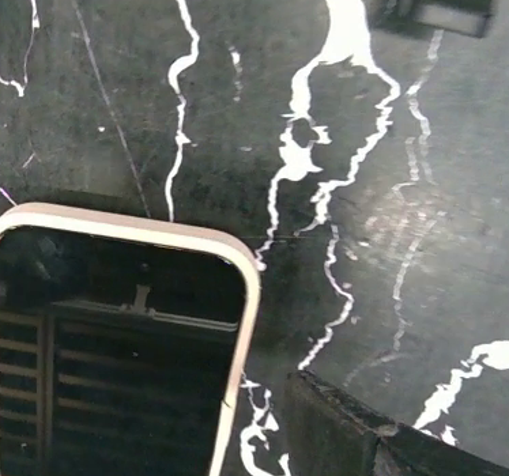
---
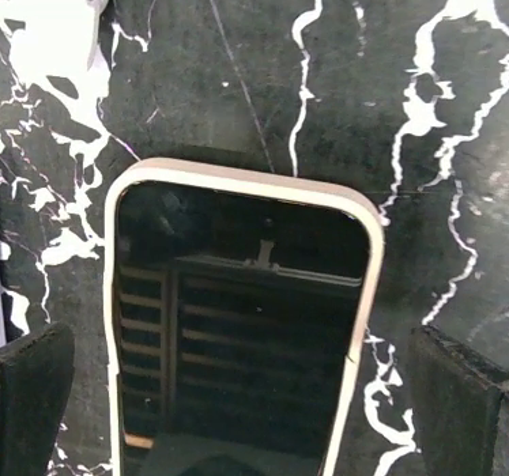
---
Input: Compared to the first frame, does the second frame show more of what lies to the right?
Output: No.
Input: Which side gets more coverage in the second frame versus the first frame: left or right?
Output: Left.
